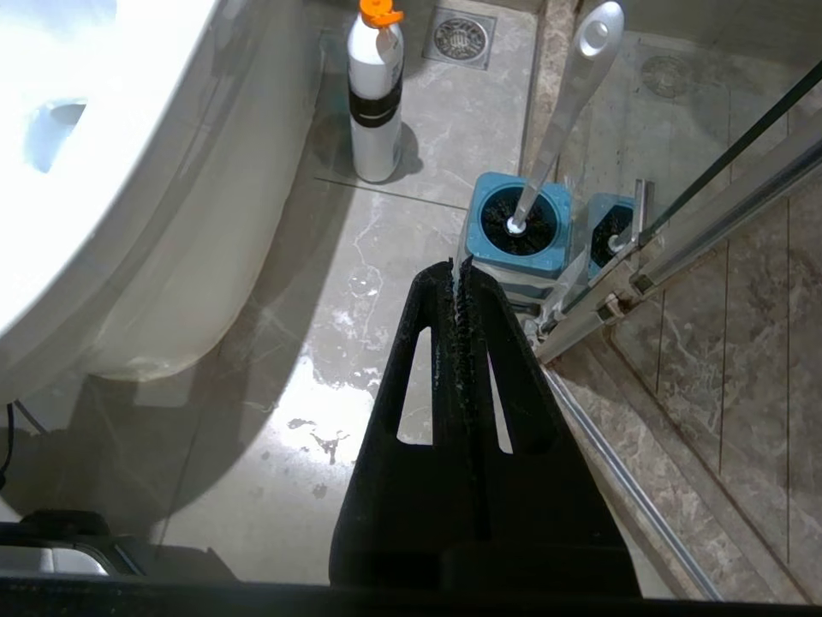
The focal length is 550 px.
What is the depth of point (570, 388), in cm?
64.5
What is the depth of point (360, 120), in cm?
63.3
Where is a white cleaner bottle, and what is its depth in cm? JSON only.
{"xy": [374, 104], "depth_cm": 60.1}
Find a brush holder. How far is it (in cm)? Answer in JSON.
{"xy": [521, 224], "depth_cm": 55.6}
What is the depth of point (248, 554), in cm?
62.1
